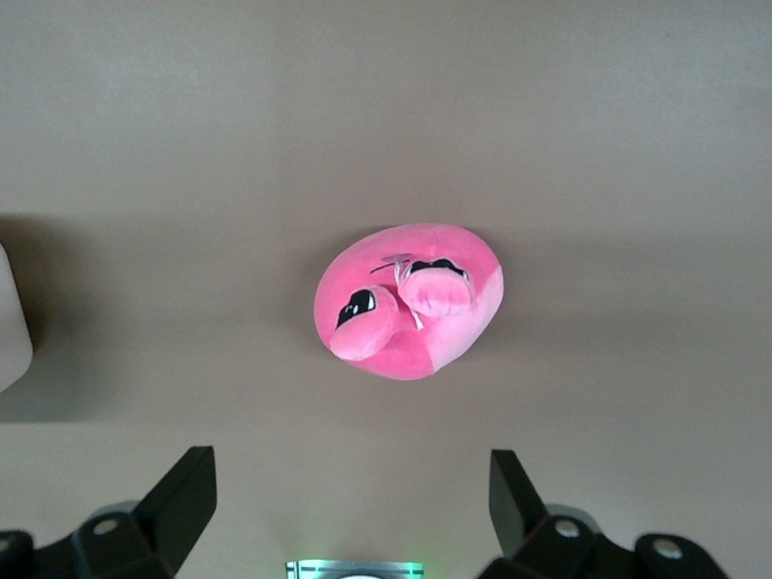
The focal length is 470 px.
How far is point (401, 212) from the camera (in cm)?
50.3
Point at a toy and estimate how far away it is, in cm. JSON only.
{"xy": [411, 294], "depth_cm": 33.8}
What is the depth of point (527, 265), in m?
0.518
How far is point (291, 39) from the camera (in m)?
0.452
